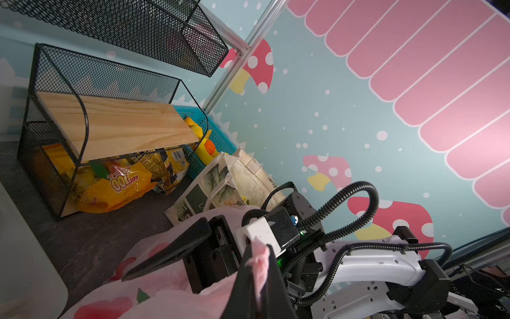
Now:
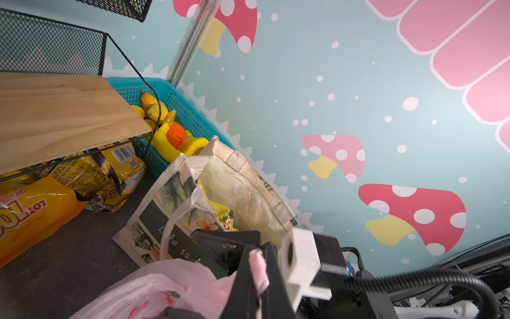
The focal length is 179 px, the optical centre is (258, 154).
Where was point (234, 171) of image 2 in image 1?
[251, 173]
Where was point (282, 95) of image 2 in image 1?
[288, 124]
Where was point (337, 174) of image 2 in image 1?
[330, 188]
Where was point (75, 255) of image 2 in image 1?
[144, 218]
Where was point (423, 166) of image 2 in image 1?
[396, 183]
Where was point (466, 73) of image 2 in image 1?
[417, 116]
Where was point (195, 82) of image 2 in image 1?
[223, 111]
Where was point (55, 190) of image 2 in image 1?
[143, 170]
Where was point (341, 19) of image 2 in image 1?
[331, 76]
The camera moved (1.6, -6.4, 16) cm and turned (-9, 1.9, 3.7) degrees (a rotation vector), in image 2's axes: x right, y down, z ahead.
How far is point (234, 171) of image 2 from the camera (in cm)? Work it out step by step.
In image 1: (251, 173)
Lens distortion: small
Without the rotation = (251, 173) rotated by (9, -1.9, -3.7) degrees = (245, 145)
Parallax in y = 145 - 171 = -26 px
Pixels from centre = 145 - 154 = -9 px
Depth = (focal length · move down - pixels from centre · move ahead) / parallax = (179 · (-6.4) - (-9) · 16) / (-26) = (-1145.6 - (-144)) / (-26) = -1001.6 / (-26) = 38.5 cm
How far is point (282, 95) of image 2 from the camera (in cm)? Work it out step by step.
In image 1: (288, 124)
Lens distortion: small
Without the rotation = (288, 124) rotated by (9, -1.9, -3.7) degrees = (280, 93)
Parallax in x = 280 - 282 = -2 px, too small to triangulate
Depth ≈ 54.2 cm
